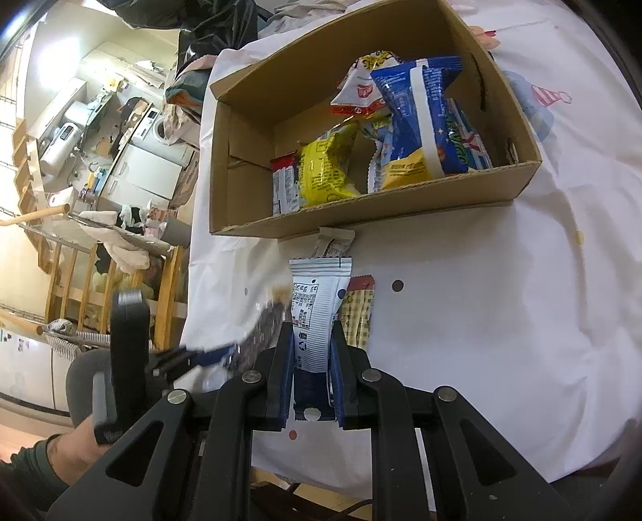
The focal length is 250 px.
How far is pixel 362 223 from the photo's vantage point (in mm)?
234

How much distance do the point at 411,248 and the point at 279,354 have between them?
155 mm

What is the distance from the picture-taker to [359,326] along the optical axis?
0.194 metres

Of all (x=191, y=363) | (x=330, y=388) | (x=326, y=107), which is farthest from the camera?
(x=326, y=107)

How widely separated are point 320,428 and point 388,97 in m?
0.282

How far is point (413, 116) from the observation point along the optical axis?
0.128 meters

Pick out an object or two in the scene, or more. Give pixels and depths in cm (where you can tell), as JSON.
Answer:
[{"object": "box", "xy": [361, 212]}, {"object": "red-white pack", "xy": [363, 89], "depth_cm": 17.5}, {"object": "white wrapper", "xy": [316, 303], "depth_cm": 11.8}]

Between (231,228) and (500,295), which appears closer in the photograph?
(500,295)

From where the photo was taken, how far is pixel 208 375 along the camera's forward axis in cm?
28.9

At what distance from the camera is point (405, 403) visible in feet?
0.202

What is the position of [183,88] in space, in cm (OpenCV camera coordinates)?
(-31.2, -43.6, 42.5)

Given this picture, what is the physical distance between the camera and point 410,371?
0.170 m

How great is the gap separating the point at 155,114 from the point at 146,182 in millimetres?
932

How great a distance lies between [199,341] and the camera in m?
0.362

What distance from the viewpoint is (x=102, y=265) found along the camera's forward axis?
1.720 meters

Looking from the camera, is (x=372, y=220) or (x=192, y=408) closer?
(x=192, y=408)

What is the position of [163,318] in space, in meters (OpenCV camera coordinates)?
(-0.930, 0.327, 1.334)

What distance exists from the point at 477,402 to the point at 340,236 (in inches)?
7.55
